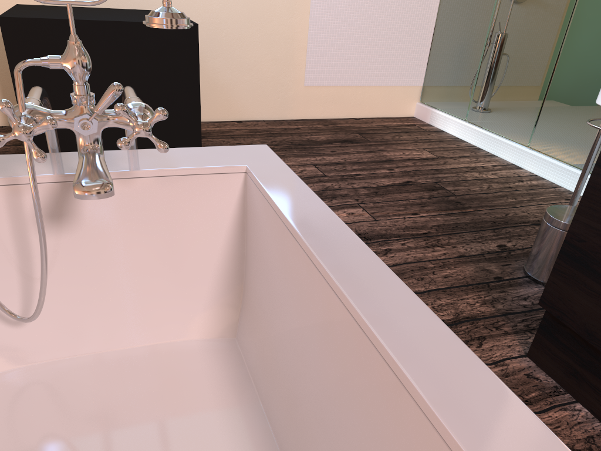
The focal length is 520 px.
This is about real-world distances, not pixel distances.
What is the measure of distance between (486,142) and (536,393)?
8.44 feet

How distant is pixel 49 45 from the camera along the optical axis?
2.41 m

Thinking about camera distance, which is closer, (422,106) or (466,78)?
(466,78)

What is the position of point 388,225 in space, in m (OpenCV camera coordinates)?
(0.42, -0.10, 2.47)

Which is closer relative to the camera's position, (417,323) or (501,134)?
(417,323)

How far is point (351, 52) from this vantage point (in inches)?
160

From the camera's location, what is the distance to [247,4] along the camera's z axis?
366cm

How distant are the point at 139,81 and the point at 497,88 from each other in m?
2.39

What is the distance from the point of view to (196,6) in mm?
3559

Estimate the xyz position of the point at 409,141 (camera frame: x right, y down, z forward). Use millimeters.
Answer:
(802, -765, 3811)

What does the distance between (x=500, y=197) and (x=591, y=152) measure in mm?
849

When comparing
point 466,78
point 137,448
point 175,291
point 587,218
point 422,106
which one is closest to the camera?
point 137,448

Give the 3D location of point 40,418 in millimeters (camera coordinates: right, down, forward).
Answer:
(-468, 310, 934)

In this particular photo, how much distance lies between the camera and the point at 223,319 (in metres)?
1.16

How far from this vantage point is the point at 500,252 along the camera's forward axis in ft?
7.52

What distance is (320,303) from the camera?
2.47 ft

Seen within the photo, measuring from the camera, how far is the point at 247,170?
108cm

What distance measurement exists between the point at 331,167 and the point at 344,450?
257 centimetres

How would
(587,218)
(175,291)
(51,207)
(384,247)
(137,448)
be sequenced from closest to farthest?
(137,448), (51,207), (175,291), (587,218), (384,247)

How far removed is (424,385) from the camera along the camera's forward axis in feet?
1.74

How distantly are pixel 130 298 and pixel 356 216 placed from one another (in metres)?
1.60

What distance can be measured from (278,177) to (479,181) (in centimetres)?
237

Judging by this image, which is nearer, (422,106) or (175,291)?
(175,291)
